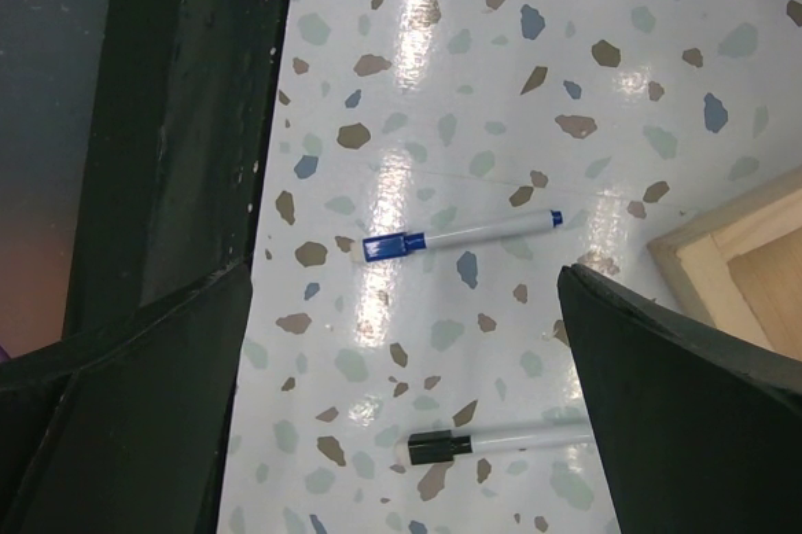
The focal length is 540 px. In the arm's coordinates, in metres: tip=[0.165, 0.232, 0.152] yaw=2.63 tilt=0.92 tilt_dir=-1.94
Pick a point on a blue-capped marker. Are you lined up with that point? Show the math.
Blue-capped marker: pixel (387, 246)
Going straight down, the gripper lands at: (452, 252)
Gap right in the image ≈ -0.034 m
Gap up in the image ≈ 0.003 m
Image right, in the arm's axes = (cos(yaw), sin(yaw)) = (cos(2.63), sin(2.63)) = (-0.872, 0.490)
Image up, in the arm's axes = (-sin(yaw), cos(yaw)) = (-0.490, -0.872)
Move = gap right × image right + gap up × image up = -0.034 × (-0.872, 0.490) + 0.003 × (-0.490, -0.872) = (0.028, -0.019) m
New position = tip + move = (0.165, 0.232) + (0.028, -0.019) = (0.193, 0.213) m
Distance to move = √(0.028² + (-0.019)²) = 0.034 m
Lined up (within 0.02 m)? 0.034 ≥ 0.02, so no
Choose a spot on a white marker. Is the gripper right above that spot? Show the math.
White marker: pixel (437, 445)
Going straight down, the gripper lands at: (452, 252)
Gap right in the image ≈ -0.007 m
Gap up in the image ≈ -0.100 m
Image right, in the arm's axes = (cos(yaw), sin(yaw)) = (cos(2.63), sin(2.63)) = (-0.872, 0.490)
Image up, in the arm's axes = (-sin(yaw), cos(yaw)) = (-0.490, -0.872)
Move = gap right × image right + gap up × image up = -0.007 × (-0.872, 0.490) + (-0.100) × (-0.490, -0.872) = (0.055, 0.084) m
New position = tip + move = (0.165, 0.232) + (0.055, 0.084) = (0.220, 0.316) m
Distance to move = √(0.055² + 0.084²) = 0.100 m
Lined up (within 0.02 m)? 0.100 ≥ 0.02, so no
